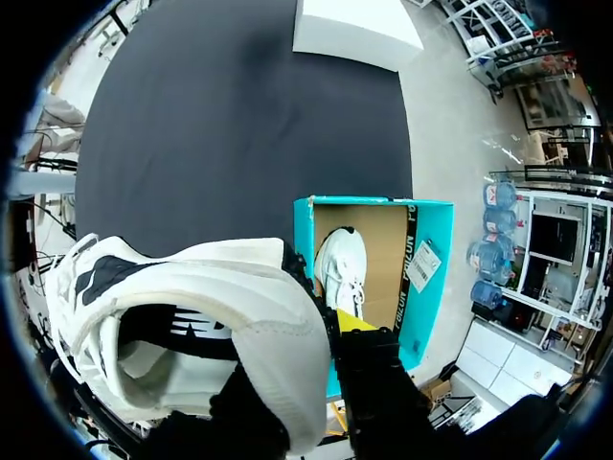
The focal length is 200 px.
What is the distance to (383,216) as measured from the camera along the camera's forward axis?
458 mm

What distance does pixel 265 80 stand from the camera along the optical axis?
1.128 ft

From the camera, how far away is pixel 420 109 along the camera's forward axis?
1.315m

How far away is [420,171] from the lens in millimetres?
1385

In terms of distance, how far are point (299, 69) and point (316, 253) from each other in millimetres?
442

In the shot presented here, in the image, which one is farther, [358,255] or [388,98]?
[388,98]

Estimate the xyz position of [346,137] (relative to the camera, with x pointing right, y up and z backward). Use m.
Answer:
(0.057, 0.222, -0.413)

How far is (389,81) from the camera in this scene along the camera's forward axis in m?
0.417

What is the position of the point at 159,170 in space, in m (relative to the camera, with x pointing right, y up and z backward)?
(-0.348, 0.142, -0.312)

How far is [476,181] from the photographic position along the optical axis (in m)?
1.613

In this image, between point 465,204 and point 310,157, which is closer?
point 310,157

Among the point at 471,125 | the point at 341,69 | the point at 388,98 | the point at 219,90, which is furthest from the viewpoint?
the point at 471,125

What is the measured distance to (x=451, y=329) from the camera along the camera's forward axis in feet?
6.115

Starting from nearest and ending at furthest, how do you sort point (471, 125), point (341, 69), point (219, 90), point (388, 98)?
point (219, 90) → point (341, 69) → point (388, 98) → point (471, 125)

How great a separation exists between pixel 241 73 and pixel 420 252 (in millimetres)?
594

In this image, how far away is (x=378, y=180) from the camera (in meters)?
0.449

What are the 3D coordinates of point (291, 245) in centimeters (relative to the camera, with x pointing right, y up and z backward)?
(-6.1, -2.1, -41.7)

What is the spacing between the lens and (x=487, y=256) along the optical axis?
57.74 inches

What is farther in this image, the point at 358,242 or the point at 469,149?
the point at 469,149

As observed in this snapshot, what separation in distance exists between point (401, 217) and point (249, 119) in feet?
1.378

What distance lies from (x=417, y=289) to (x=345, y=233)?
23.4 centimetres

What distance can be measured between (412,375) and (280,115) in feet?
8.818

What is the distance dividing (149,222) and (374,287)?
1.834 feet
